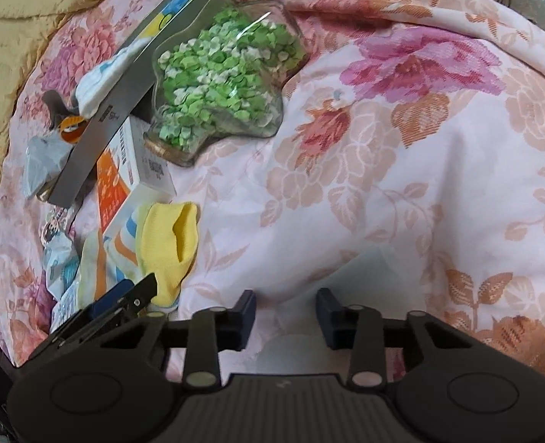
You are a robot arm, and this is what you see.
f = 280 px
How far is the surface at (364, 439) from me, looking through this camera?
Estimated at 1.4 inches.
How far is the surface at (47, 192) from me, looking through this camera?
Estimated at 11.5 inches.
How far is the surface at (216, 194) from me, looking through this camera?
Estimated at 8.7 inches.
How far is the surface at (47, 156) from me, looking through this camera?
Estimated at 10.2 inches.
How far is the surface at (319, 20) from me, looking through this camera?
Estimated at 8.2 inches.
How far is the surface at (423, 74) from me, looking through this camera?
Estimated at 5.7 inches.
